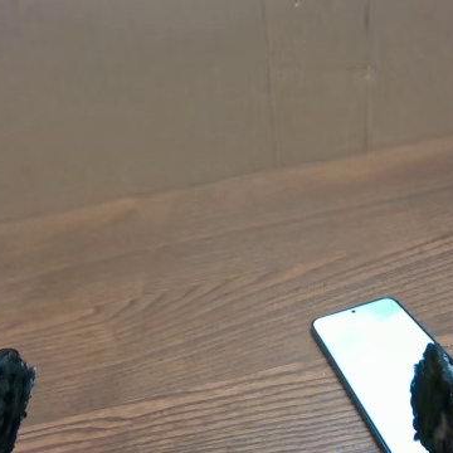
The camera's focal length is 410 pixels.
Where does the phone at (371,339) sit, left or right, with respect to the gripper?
Right.
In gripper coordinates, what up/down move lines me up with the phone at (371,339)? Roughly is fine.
Down: 14 centimeters.
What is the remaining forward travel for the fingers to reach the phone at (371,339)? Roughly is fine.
17 centimeters.
